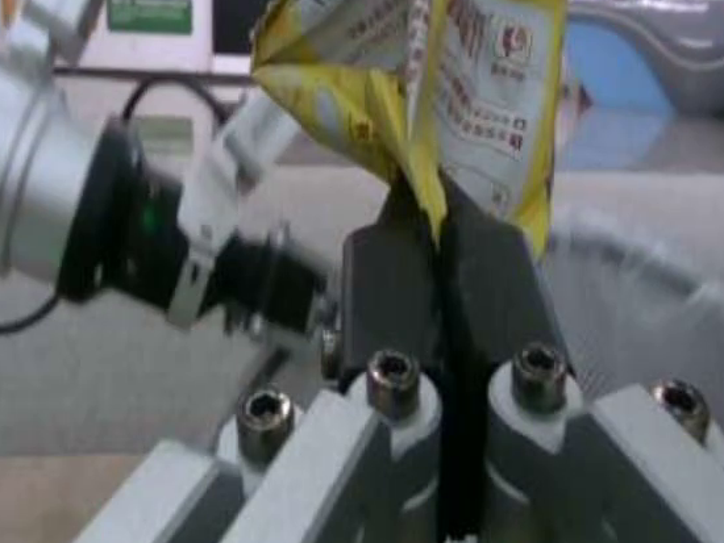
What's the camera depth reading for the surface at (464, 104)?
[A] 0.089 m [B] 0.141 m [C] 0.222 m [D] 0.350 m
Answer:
[B] 0.141 m
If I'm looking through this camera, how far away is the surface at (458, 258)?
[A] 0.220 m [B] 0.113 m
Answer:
[B] 0.113 m
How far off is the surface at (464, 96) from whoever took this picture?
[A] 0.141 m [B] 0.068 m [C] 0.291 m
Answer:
[A] 0.141 m
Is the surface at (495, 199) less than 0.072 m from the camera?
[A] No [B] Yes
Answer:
[A] No
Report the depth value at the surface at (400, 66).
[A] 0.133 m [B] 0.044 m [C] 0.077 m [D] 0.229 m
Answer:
[A] 0.133 m
